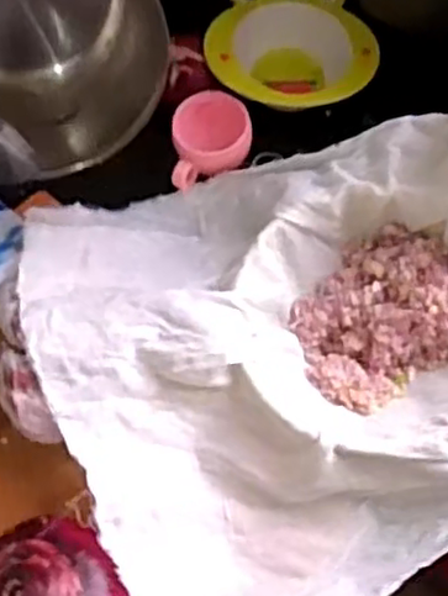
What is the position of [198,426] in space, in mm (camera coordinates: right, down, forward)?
(-18, 93, 592)

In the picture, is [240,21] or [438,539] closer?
[438,539]

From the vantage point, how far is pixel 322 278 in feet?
2.12

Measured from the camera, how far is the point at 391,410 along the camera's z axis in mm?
582

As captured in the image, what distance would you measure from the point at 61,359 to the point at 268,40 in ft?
1.14

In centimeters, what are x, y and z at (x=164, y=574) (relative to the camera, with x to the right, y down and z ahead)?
(-3.9, 18.6, 55.1)

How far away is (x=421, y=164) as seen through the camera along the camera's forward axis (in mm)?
614

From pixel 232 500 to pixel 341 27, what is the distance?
0.42 metres

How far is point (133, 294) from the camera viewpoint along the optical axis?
1.967ft

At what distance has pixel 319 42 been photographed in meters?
0.72

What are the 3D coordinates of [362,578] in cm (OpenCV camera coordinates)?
(9.9, 19.8, 57.2)

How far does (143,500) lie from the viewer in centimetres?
56.2

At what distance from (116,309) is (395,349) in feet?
0.69

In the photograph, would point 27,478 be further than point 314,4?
No

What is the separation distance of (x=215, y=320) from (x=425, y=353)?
0.17 m

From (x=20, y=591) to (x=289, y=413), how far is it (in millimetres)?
206

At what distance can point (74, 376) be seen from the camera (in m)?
0.57

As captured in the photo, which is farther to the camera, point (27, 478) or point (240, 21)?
point (240, 21)

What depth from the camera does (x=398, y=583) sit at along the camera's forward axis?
561 millimetres

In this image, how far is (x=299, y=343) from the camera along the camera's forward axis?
63.4cm

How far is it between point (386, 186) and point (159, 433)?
0.25 m
